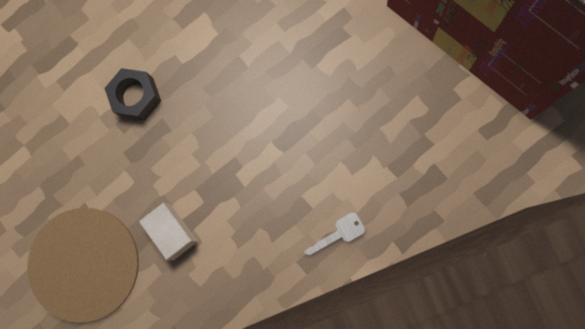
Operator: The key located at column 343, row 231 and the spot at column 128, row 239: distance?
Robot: 181 millimetres.
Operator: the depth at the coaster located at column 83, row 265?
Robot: 546 millimetres.
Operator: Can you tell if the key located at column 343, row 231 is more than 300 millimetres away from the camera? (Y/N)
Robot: Y.
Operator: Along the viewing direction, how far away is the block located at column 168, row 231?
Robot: 523 millimetres.
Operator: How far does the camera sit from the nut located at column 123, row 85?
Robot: 556 millimetres.
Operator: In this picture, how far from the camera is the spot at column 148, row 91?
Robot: 544 millimetres.
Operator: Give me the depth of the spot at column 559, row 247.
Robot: 279 millimetres.
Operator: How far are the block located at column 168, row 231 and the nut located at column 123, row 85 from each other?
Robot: 134 millimetres.
